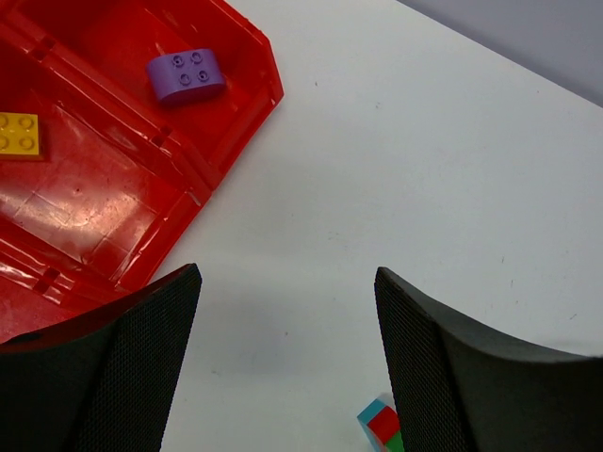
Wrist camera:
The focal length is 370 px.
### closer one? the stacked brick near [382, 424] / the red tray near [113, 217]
The red tray

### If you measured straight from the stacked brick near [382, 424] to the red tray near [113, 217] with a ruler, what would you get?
33.3 centimeters

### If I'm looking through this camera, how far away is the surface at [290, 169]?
38.5 centimeters

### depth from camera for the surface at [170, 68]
30.2 centimeters

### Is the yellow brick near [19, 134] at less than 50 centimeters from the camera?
Yes

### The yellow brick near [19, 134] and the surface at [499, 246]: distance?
54.6 centimeters

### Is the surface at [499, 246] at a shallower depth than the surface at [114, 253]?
No

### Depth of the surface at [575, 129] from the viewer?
58.7 centimeters

